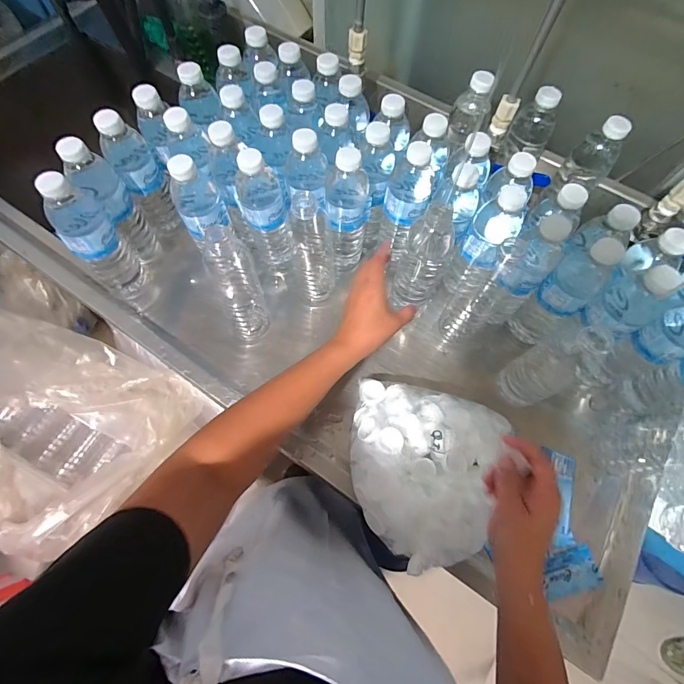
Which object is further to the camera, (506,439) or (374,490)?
(374,490)

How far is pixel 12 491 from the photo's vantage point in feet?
2.542

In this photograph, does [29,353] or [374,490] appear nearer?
[374,490]

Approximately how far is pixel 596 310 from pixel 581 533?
287 mm

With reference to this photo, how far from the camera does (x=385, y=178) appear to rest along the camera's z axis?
0.530 m

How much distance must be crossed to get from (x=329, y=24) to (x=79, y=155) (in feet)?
1.890

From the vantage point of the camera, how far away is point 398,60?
0.719 m

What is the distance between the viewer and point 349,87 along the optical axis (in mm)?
511

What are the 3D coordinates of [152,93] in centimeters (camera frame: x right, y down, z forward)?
(-25.2, -33.1, 49.2)

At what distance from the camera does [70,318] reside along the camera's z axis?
1.416 metres

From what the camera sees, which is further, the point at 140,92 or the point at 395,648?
the point at 140,92

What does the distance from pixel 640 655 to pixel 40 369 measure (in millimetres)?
1864

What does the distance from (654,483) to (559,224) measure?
1.248 feet

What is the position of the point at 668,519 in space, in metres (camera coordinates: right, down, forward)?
(0.453, 0.247, 0.514)

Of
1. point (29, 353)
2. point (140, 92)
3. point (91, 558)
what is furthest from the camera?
point (29, 353)

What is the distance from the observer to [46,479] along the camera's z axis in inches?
32.21

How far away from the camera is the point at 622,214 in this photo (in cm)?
43.1

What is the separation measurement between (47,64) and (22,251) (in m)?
0.491

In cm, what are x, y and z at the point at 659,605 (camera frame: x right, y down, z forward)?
(102.8, 85.4, 119.8)

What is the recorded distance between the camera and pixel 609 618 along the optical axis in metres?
0.440

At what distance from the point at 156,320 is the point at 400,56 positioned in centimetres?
67.2

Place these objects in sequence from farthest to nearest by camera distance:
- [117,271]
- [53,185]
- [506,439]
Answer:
[117,271]
[53,185]
[506,439]

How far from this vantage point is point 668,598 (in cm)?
120.5
